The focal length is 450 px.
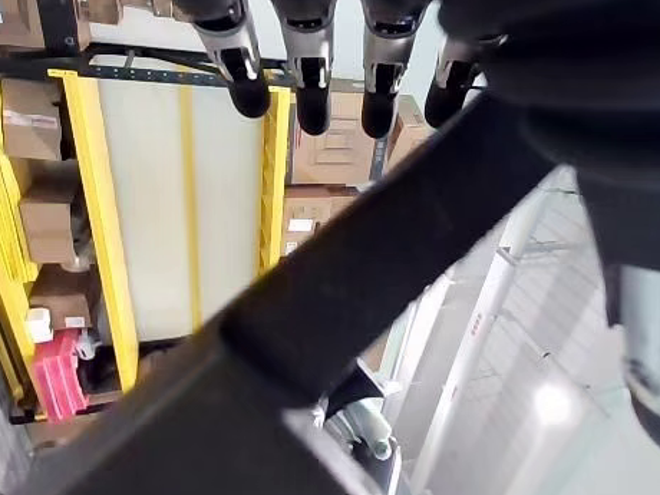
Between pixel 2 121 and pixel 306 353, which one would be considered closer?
pixel 306 353

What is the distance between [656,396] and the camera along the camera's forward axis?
126 mm

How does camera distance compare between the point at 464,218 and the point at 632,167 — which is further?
the point at 464,218

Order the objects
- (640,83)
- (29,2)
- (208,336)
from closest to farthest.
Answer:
(640,83) → (208,336) → (29,2)

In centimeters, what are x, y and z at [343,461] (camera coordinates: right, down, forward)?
(0.3, 4.8, 10.0)

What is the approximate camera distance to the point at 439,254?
0.10 metres

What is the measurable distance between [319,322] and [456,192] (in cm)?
4.3

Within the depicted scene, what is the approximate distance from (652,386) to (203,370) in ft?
0.40

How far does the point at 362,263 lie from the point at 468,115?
41 mm

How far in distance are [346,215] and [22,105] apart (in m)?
1.53

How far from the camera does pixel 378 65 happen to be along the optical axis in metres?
0.18

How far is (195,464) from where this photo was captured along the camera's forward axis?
0.09 meters

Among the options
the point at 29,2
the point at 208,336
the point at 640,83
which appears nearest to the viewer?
the point at 640,83

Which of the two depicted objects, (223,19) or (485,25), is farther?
(223,19)

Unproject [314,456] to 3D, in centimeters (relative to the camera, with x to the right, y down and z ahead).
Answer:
(-0.3, 4.4, 9.4)

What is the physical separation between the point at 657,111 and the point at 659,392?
94 mm

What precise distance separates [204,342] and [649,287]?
0.10 meters

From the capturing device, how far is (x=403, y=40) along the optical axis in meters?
0.17

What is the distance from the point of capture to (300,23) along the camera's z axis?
5.18 inches

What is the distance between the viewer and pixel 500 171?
0.336ft

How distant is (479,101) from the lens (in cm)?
10.1

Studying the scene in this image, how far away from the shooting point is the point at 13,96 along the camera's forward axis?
4.146 feet

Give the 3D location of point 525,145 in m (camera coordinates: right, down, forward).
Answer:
(0.044, -0.023, 0.100)
